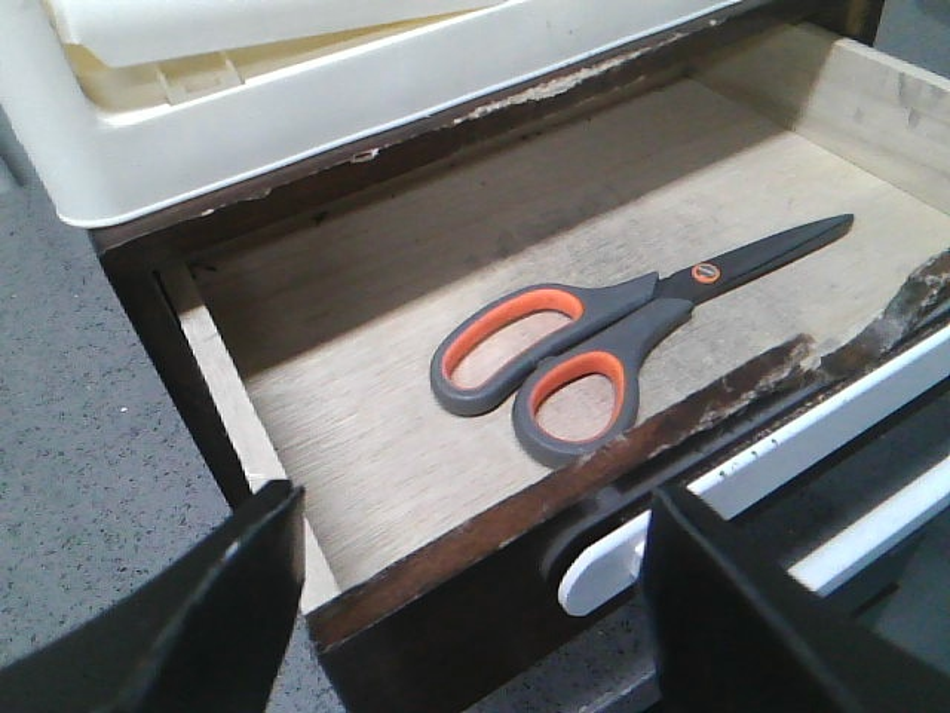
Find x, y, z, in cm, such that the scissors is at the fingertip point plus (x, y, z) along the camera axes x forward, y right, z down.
17.7, 5.9, -3.6
